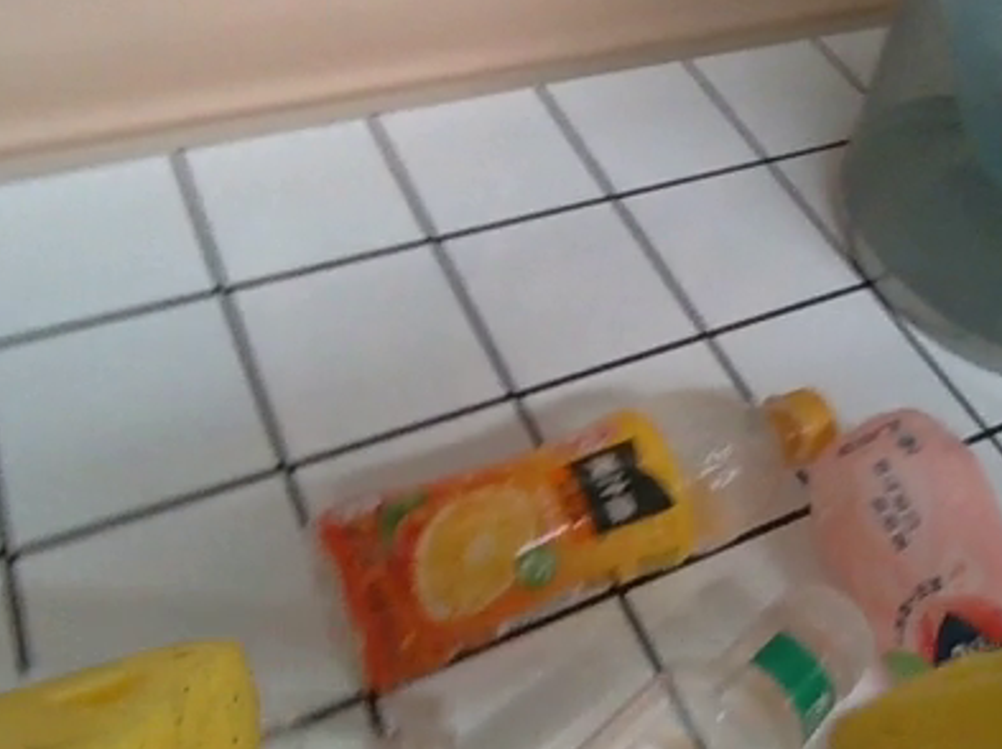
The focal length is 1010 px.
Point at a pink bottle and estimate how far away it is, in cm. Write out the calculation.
Pixel: (911, 531)
Edge pixels: (839, 585), (996, 505)
Span in the image = √((996 − 839)² + (585 − 505)²) = 176 px
Real span ≈ 6.6 cm
Distance = focal length × real span / span in the image = 1010 × 6.6 / 176 = 37.9 cm
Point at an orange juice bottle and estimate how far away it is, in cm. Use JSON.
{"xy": [439, 564], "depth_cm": 32.5}
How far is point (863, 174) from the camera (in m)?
0.528
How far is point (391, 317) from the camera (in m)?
0.460
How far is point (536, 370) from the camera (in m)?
0.455
